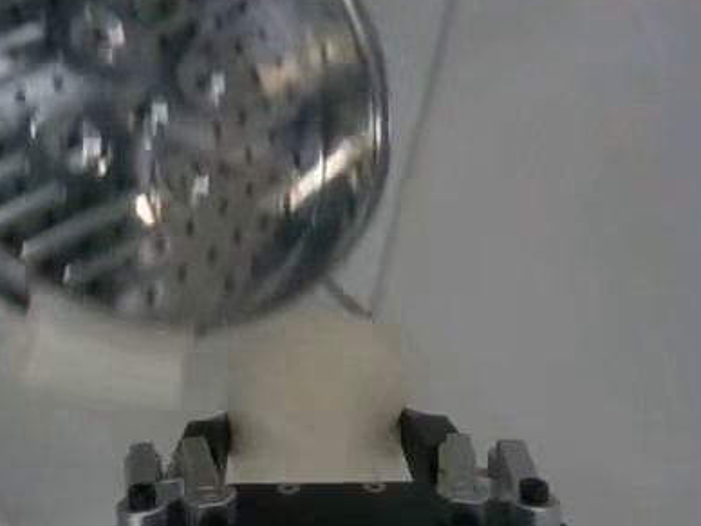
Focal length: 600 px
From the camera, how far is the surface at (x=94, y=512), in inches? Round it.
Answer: Roughly 17 inches from the viewpoint.
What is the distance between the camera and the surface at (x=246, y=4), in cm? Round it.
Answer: The camera is 42 centimetres from the surface at (x=246, y=4).
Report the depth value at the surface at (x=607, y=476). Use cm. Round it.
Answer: That's 39 centimetres.
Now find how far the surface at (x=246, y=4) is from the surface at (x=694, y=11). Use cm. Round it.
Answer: My estimate is 37 centimetres.
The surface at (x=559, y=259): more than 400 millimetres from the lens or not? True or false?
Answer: True.
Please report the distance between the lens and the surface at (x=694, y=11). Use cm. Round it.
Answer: The depth is 52 centimetres.
